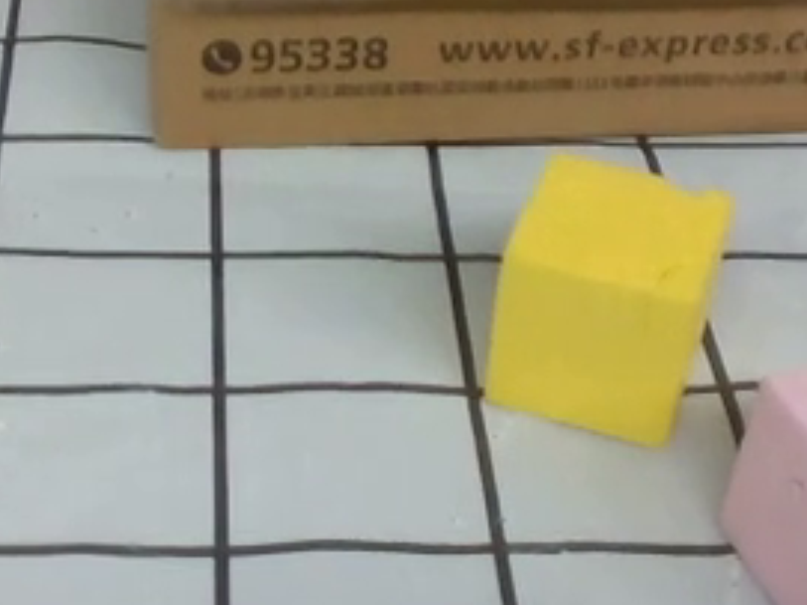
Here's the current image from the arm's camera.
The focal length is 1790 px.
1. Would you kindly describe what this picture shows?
A yellow block sits on a white surface with a grid of dark lines, with part of a pink object at the lower right and a brown cardboard item with printed text along the top.
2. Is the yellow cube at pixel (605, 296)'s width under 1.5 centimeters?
no
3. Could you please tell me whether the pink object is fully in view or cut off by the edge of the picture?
The pink object is partly cut off by the edge of the picture.
